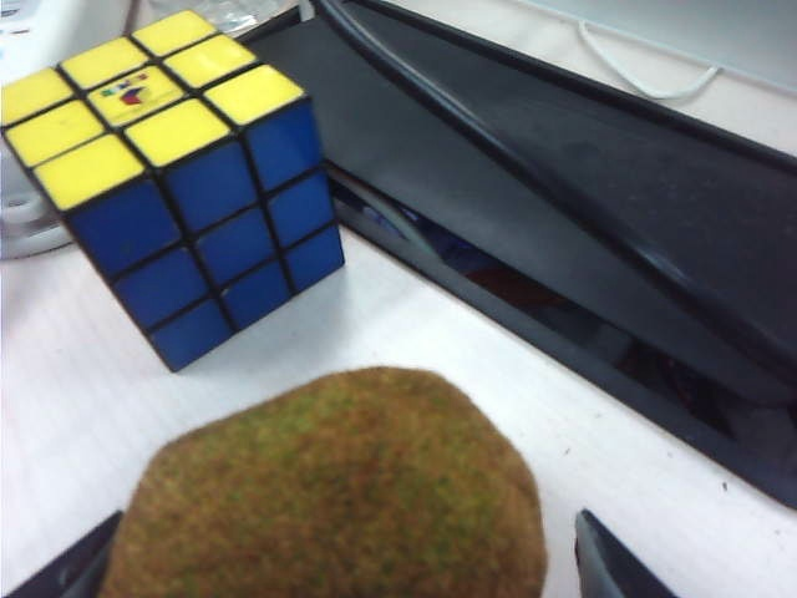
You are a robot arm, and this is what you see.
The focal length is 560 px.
Q: Which of the image's two halves, right or left, should you print if you want the multicoloured puzzle cube near (182, 182) out of the print?
A: right
Q: Is the multicoloured puzzle cube near (182, 182) less or more of a hazard to an arm working on the left side of the view than to one on the right?
A: more
